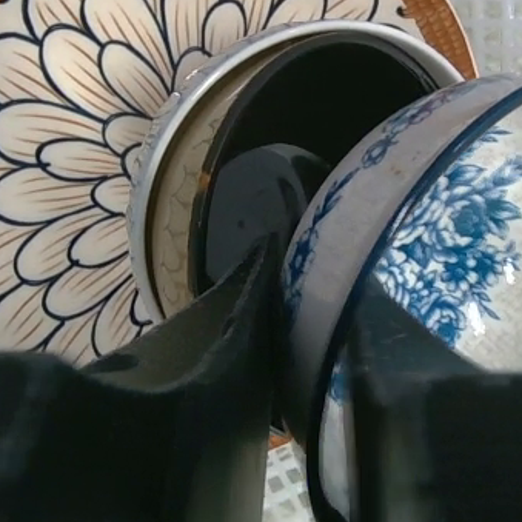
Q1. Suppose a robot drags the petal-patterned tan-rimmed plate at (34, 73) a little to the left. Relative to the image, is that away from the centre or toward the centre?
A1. away from the centre

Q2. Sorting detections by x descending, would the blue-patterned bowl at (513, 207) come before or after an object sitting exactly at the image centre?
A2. before

